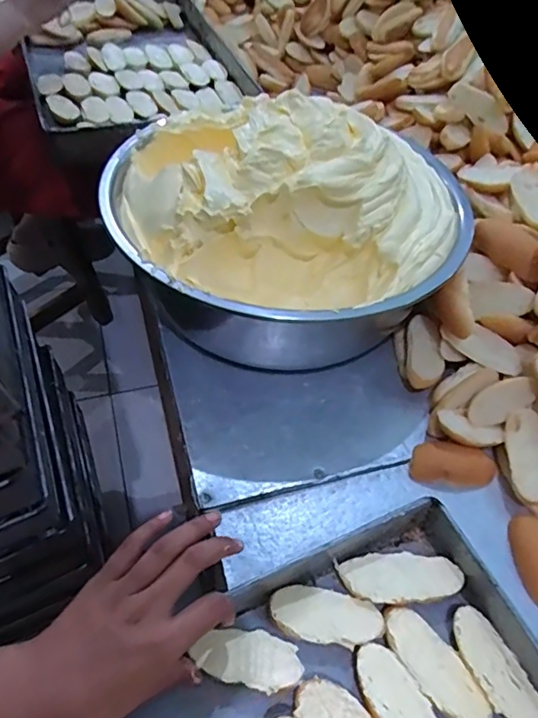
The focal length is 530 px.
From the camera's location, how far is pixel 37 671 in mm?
315

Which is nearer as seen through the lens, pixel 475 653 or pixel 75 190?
pixel 475 653

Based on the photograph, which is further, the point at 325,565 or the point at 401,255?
the point at 401,255

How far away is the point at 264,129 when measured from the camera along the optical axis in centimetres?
51.2

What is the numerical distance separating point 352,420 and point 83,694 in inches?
13.37

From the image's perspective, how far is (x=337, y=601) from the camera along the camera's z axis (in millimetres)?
429

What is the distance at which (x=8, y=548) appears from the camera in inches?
20.37

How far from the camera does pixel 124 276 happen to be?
147.0 centimetres

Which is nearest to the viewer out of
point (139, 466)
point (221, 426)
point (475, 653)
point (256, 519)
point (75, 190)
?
point (475, 653)

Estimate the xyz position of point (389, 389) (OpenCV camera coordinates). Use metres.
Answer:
(0.134, 0.034, 0.590)

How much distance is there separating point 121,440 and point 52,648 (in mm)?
905

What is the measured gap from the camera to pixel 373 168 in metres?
0.507

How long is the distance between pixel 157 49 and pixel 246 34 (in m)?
0.204

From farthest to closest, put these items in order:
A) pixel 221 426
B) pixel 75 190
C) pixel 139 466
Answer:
pixel 139 466 → pixel 75 190 → pixel 221 426

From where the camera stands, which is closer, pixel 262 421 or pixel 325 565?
pixel 325 565

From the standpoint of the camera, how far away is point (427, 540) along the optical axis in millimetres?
476

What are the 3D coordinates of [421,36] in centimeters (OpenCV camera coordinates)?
(27.0, -57.0, 93.8)

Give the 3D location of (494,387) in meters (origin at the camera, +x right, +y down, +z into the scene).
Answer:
(0.225, 0.029, 0.531)

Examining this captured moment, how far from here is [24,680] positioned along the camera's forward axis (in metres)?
0.311

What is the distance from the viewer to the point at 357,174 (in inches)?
19.55

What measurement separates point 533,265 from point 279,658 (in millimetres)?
449

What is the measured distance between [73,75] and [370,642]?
0.997m

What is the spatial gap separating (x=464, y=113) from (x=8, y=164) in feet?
2.281
